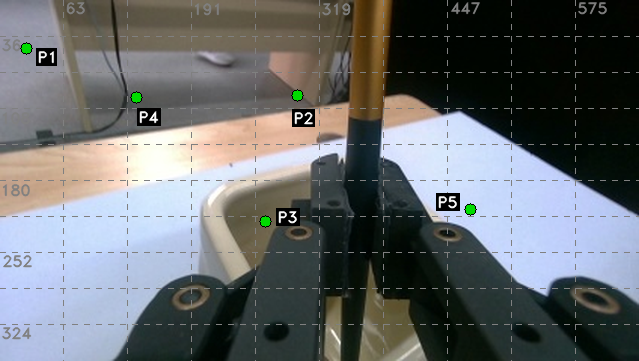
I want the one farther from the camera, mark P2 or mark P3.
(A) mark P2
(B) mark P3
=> (A)
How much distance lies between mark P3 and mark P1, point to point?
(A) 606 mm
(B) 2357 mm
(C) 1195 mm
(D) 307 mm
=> (B)
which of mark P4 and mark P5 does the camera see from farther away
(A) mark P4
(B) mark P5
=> (A)
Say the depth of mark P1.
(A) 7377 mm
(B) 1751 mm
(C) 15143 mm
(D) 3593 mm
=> (B)
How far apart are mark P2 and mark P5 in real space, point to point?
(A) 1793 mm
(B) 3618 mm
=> (A)
